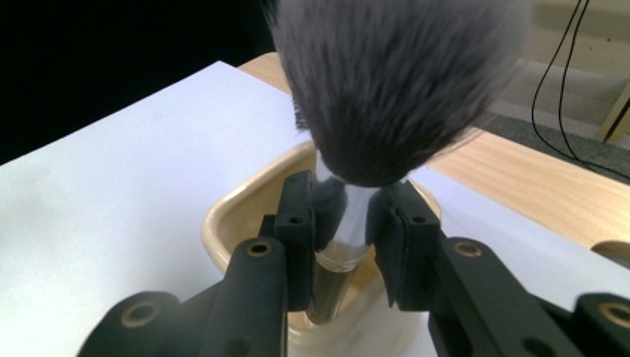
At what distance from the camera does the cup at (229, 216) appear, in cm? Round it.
The cup at (229, 216) sits about 15 cm away.

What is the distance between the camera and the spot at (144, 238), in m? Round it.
Roughly 0.28 m from the viewpoint.

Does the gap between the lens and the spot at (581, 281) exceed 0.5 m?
Nope

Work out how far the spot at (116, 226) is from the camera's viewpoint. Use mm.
The camera is 298 mm from the spot at (116, 226).

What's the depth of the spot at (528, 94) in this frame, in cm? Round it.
It's 125 cm away.

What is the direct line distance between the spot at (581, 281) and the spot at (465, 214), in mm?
My estimate is 79 mm.

